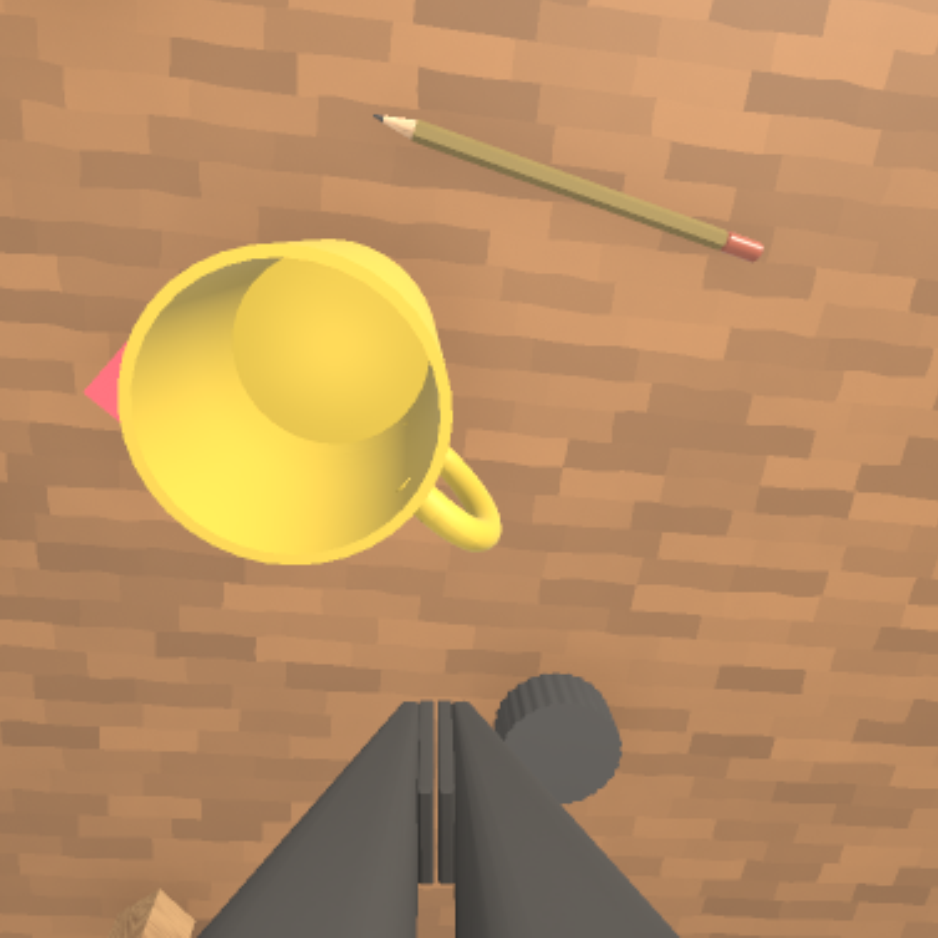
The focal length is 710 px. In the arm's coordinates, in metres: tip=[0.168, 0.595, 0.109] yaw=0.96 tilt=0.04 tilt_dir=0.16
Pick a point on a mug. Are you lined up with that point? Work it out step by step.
Mug: pixel (297, 406)
Going straight down, the gripper lands at: (421, 448)
Gap right in the picture ≈ -0.047 m
Gap up in the picture ≈ 0.018 m
Picture right, in the arm's axes = (cos(yaw), sin(yaw)) = (cos(0.96), sin(0.96)) = (0.574, 0.819)
Picture up, in the arm's axes = (-sin(yaw), cos(yaw)) = (-0.819, 0.574)
Move = gap right × picture right + gap up × picture up = -0.047 × (0.574, 0.819) + 0.018 × (-0.819, 0.574) = (-0.042, -0.028) m
Goal = tip + move = (0.168, 0.595) + (-0.042, -0.028) = (0.126, 0.567) m
Length of the move = √((-0.042)² + (-0.028)²) = 0.050 m
Lined up (within 0.02 m)? 0.050 ≥ 0.02, so no
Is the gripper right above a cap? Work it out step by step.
Cap: pixel (561, 735)
Going straight down, the gripper lands at: (421, 448)
Gap right in the picture ≈ 0.059 m
Gap up in the picture ≈ -0.121 m
Picture right, in the arm's axes = (cos(yaw), sin(yaw)) = (cos(0.96), sin(0.96)) = (0.574, 0.819)
Picture up, in the arm's axes = (-sin(yaw), cos(yaw)) = (-0.819, 0.574)
Move = gap right × picture right + gap up × picture up = 0.059 × (0.574, 0.819) + (-0.121) × (-0.819, 0.574) = (0.133, -0.021) m
Goal = tip + move = (0.168, 0.595) + (0.133, -0.021) = (0.301, 0.574) m
Length of the move = √(0.133² + (-0.021)²) = 0.135 m
Lined up (within 0.02 m)? 0.135 ≥ 0.02, so no
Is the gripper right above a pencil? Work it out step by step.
Pencil: pixel (573, 187)
Going straight down, the gripper lands at: (421, 448)
Gap right in the picture ≈ 0.054 m
Gap up in the picture ≈ 0.097 m
Picture right, in the arm's axes = (cos(yaw), sin(yaw)) = (cos(0.96), sin(0.96)) = (0.574, 0.819)
Picture up, in the arm's axes = (-sin(yaw), cos(yaw)) = (-0.819, 0.574)
Move = gap right × picture right + gap up × picture up = 0.054 × (0.574, 0.819) + 0.097 × (-0.819, 0.574) = (-0.048, 0.100) m
Goal = tip + move = (0.168, 0.595) + (-0.048, 0.100) = (0.120, 0.695) m
Length of the move = √((-0.048)² + 0.100²) = 0.111 m
Lined up (within 0.02 m)? 0.111 ≥ 0.02, so no
